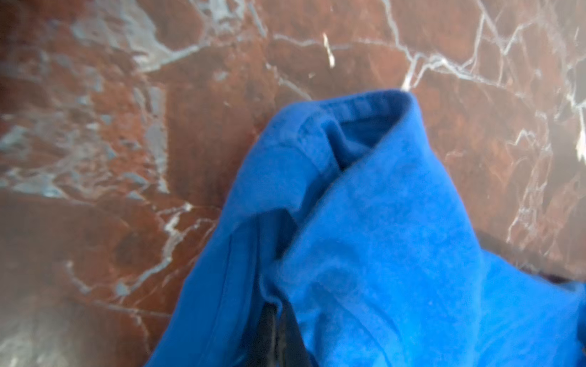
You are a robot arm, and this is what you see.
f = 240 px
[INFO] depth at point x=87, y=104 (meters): 0.063
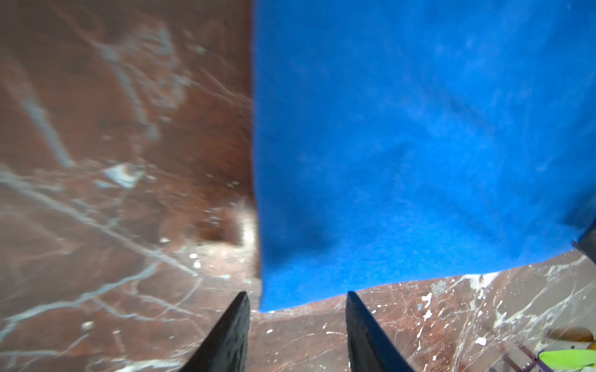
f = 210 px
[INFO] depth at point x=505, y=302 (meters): 0.233
